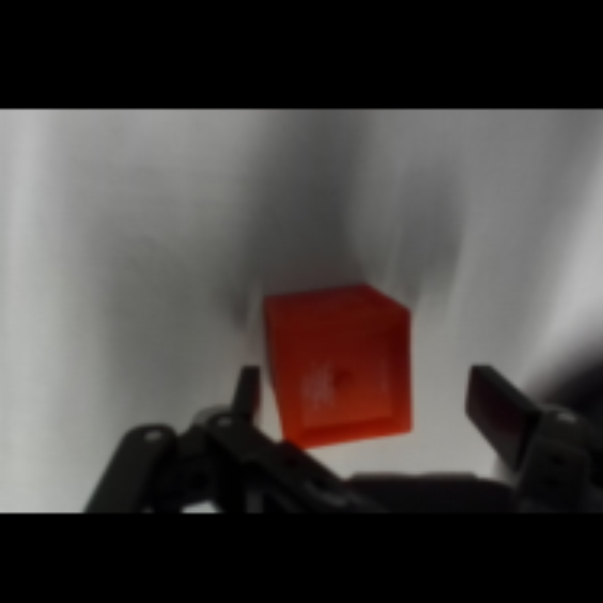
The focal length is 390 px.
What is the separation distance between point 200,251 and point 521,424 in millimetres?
146

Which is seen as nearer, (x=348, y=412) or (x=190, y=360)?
(x=348, y=412)

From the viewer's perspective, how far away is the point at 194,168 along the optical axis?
0.176 m

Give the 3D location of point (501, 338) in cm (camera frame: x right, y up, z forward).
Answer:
(11.1, -2.1, 21.6)

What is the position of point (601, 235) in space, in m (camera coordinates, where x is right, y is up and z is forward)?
(0.159, 0.035, 0.210)

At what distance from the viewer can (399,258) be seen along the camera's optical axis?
7.79 inches

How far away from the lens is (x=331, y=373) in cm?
15.2

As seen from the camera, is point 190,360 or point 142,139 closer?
point 142,139

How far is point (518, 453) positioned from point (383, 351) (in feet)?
0.183

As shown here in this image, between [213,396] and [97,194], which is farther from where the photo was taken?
[213,396]

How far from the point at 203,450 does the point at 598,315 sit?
23.0cm

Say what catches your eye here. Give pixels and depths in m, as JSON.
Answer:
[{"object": "small bright red cube", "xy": [338, 364], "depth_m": 0.151}]

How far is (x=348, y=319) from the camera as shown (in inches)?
5.92

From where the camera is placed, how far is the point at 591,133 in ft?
0.645

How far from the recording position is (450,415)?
0.223 metres

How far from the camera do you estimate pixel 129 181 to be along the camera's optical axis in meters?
0.174

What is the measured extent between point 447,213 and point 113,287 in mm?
166

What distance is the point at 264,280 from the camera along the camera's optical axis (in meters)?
0.192
